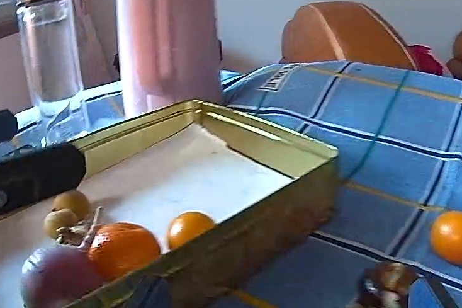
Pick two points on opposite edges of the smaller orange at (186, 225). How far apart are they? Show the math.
Actual size ≈ 2.9 cm
Endpoints: (166, 237), (207, 215)
Size in pixels = √((207 - 166)² + (237 - 215)²) = 47 px
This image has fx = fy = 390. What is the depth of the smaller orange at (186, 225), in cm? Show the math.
Distance = focal length · actual size / size in pixels = 390 · 2.9 / 47 = 24.1 cm
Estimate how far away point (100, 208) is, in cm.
29.1
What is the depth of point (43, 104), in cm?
35.8
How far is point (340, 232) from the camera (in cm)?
28.2
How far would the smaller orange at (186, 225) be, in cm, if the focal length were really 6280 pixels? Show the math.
Distance = focal length · actual size / size in pixels = 6280 · 2.9 / 47 = 387.5 cm
